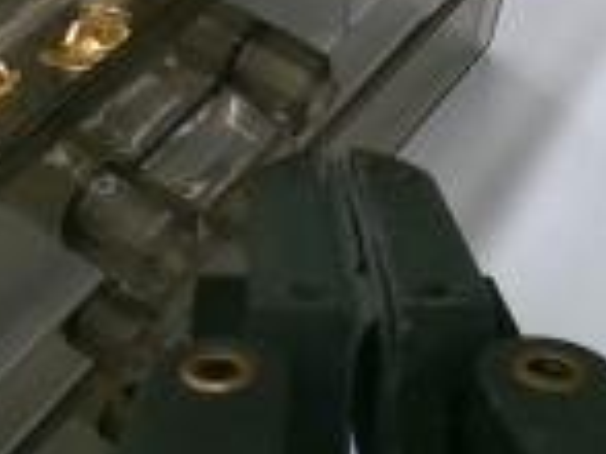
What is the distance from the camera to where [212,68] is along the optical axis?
99mm

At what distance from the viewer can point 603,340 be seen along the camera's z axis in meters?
0.184

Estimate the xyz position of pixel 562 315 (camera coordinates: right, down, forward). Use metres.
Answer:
(0.052, 0.018, 0.186)

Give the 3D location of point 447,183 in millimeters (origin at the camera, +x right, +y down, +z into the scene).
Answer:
(32, -10, 202)

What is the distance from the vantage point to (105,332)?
4.00 inches

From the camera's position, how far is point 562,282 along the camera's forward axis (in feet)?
0.625

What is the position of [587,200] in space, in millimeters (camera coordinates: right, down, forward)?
(63, -6, 202)

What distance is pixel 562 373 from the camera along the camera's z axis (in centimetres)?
7.3

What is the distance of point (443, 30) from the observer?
0.631 ft

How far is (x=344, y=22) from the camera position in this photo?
148mm

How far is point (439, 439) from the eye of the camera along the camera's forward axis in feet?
0.263

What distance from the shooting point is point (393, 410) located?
7.9 centimetres
